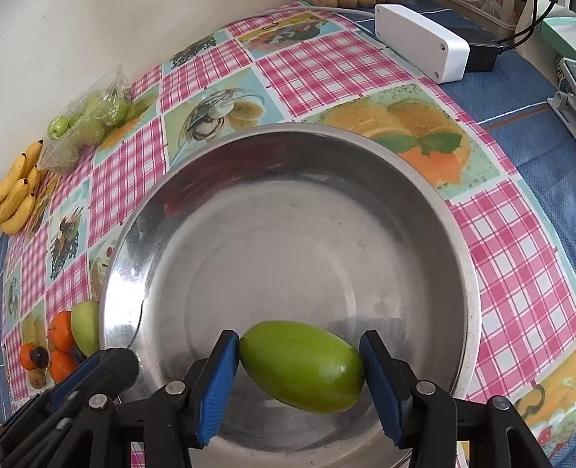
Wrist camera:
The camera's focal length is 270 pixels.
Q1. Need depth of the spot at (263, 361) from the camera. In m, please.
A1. about 0.100 m

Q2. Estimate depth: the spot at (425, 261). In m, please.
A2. about 0.129 m

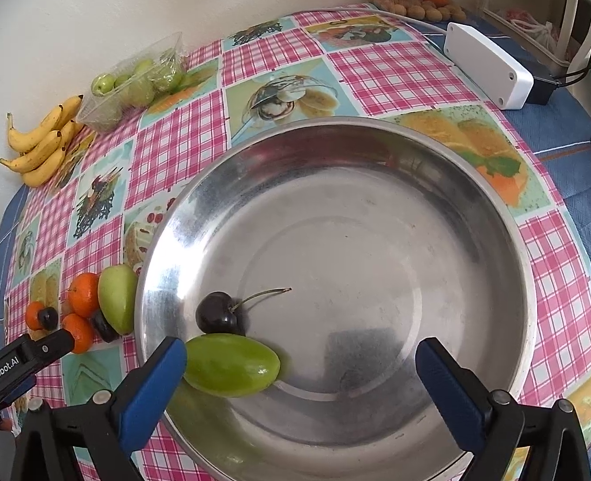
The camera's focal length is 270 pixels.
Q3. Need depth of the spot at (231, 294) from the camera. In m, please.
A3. about 0.171 m

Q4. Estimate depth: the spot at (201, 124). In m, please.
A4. about 0.253 m

